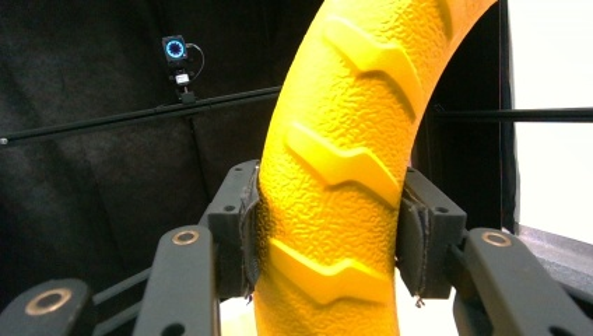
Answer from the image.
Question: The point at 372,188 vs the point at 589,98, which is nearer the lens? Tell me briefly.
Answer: That's the point at 372,188.

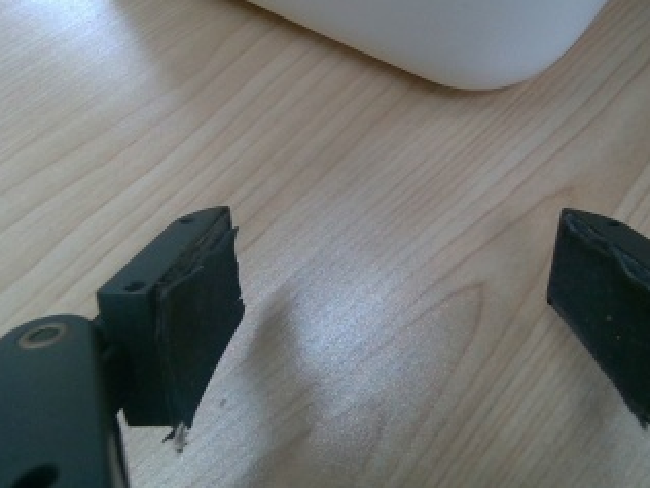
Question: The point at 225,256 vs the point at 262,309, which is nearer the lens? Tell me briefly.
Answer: That's the point at 225,256.

